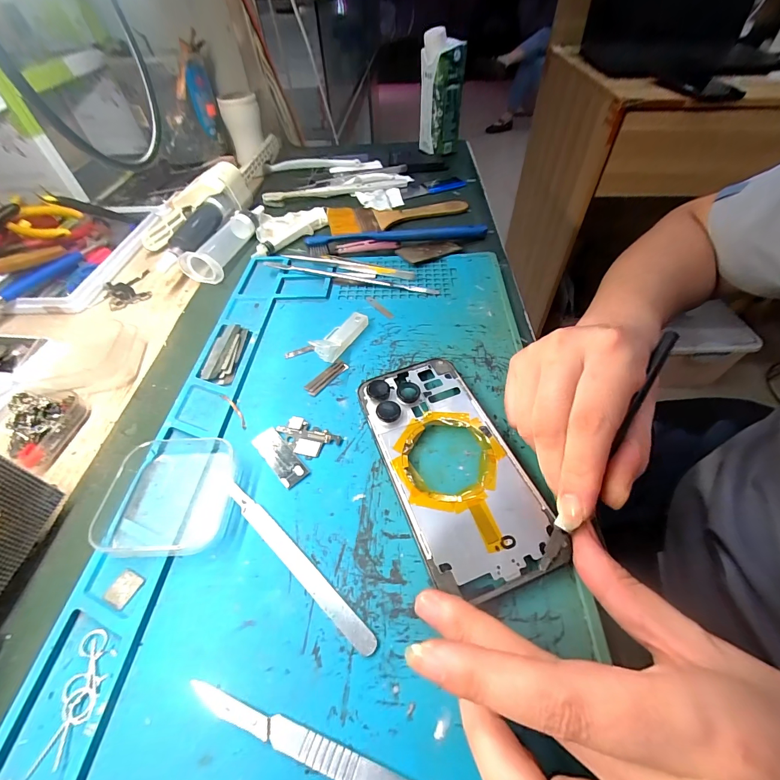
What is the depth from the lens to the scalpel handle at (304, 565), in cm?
18.0
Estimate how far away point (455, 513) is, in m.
0.20
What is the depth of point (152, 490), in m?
0.20
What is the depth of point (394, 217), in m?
0.41
